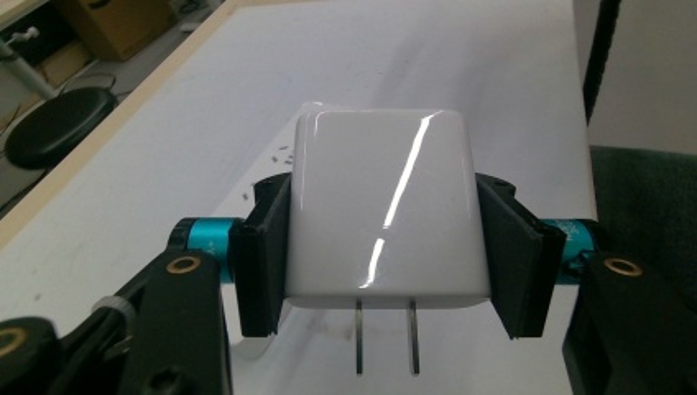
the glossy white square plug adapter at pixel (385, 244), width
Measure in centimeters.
5.0 cm
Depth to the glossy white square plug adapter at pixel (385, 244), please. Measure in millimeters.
90 mm
